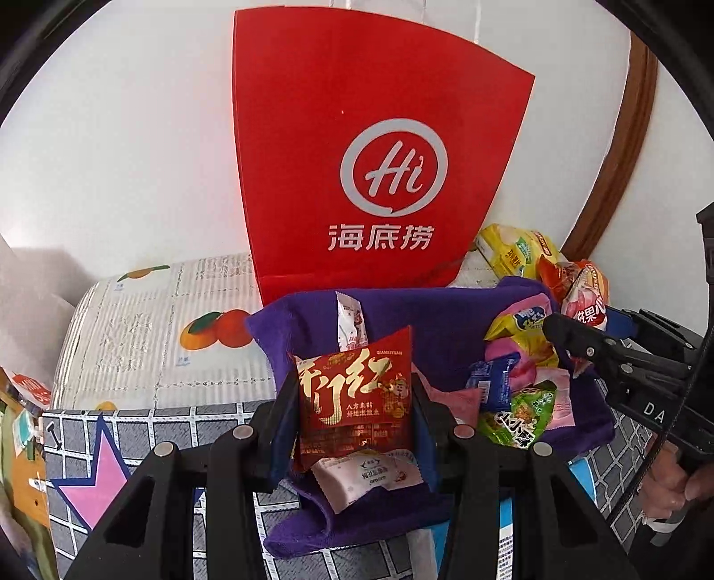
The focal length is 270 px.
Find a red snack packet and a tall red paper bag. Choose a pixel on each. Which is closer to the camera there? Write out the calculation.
Red snack packet: pixel (355, 395), depth: about 9.2 cm
Tall red paper bag: pixel (378, 130), depth: about 15.4 cm
Comparison: 9.2 < 15.4
Closer: red snack packet
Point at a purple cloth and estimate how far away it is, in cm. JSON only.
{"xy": [450, 321], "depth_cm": 28.0}
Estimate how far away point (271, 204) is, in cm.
18.5
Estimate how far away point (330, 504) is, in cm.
15.0
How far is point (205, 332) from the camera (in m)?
0.254
